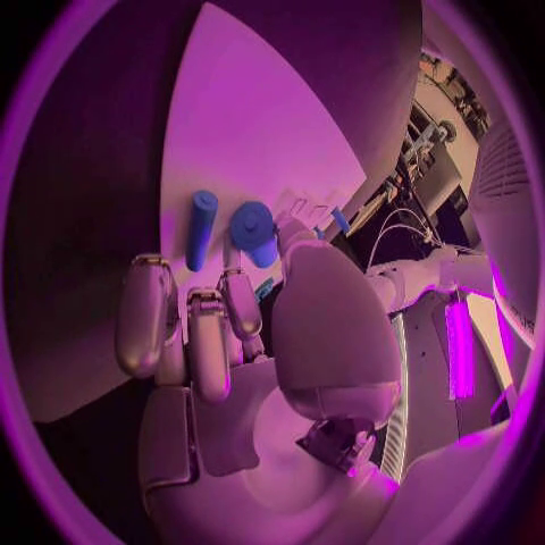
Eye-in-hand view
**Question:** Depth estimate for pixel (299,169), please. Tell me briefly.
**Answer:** Looks like 125 mm.

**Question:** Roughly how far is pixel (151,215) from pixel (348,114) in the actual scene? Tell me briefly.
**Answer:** Close to 169 mm.

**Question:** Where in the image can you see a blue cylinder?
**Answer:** (201,226)

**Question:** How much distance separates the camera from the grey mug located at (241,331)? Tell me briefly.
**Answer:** The camera can't see the grey mug from here.

